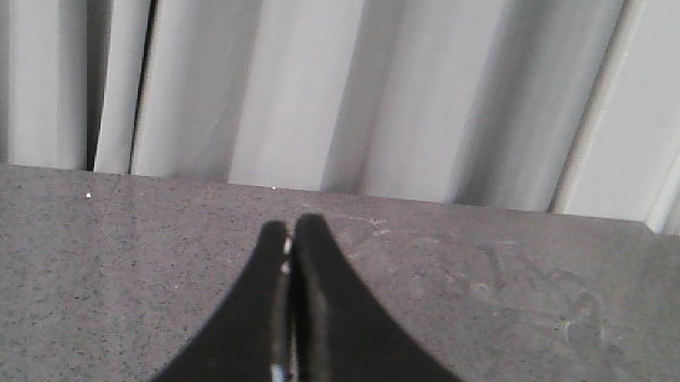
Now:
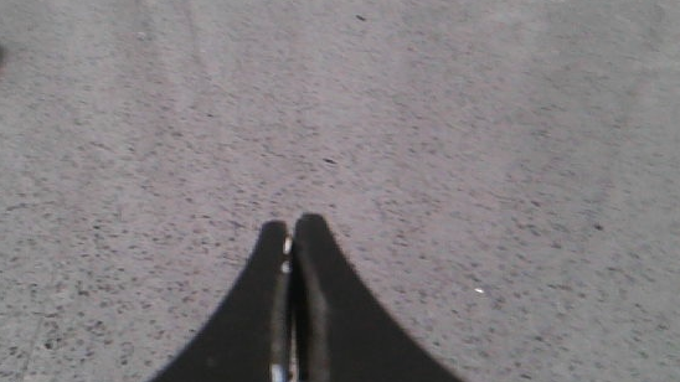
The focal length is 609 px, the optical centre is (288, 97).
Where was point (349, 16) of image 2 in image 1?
hidden
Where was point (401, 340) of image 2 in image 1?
on the gripper
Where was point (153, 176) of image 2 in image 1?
out of view
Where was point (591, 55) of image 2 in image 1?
hidden
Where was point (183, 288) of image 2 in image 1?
out of view
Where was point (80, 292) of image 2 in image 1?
out of view
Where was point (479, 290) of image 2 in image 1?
out of view
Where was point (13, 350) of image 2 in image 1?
out of view
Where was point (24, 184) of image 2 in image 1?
out of view
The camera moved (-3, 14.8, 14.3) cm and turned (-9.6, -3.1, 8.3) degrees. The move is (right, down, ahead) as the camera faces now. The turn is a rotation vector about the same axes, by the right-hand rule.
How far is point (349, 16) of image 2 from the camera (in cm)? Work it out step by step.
Match in image 1: hidden, so can't triangulate
Depth ≈ 46.3 cm
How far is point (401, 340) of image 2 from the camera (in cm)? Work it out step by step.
Match in image 1: it moves with the camera, so can't triangulate
Depth ≈ 7.3 cm
